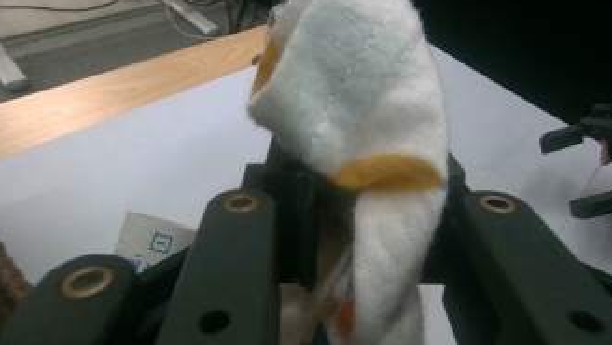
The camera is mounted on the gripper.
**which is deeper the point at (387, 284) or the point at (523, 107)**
The point at (523, 107).

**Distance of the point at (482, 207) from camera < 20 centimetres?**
Yep.

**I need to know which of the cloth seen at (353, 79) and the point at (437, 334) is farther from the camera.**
The point at (437, 334).

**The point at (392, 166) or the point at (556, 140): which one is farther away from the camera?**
The point at (556, 140).

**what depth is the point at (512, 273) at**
Approx. 6.1 centimetres.

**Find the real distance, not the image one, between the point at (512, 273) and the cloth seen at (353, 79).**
Approx. 4.4 centimetres.

